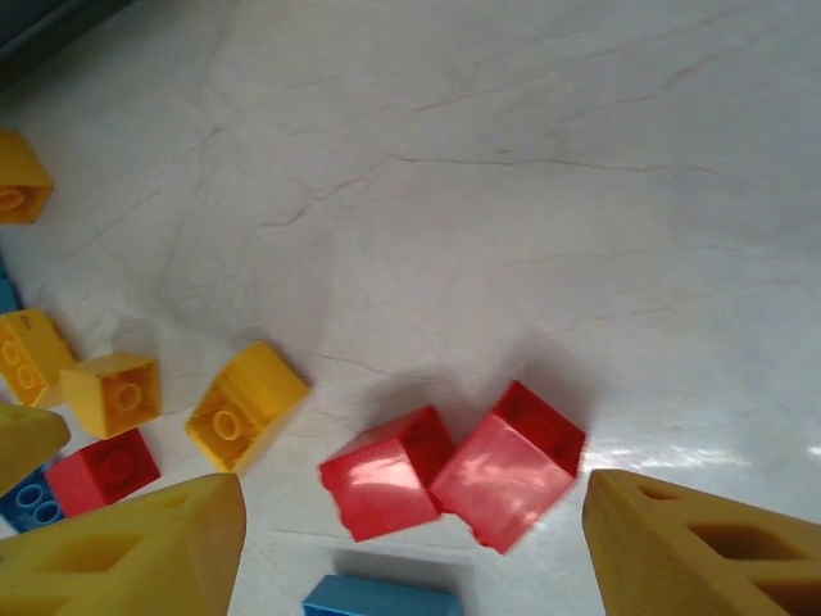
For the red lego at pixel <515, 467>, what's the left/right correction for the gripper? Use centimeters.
3.2 centimeters right
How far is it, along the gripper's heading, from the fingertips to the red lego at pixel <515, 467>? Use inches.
1.9 inches
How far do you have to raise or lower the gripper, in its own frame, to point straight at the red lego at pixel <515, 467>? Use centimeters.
3.7 centimeters down
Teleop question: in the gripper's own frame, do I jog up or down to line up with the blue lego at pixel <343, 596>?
down
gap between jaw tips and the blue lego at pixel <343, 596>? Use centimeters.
14.9 centimeters
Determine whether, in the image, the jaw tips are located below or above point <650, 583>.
above
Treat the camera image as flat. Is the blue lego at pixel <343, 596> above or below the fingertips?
below
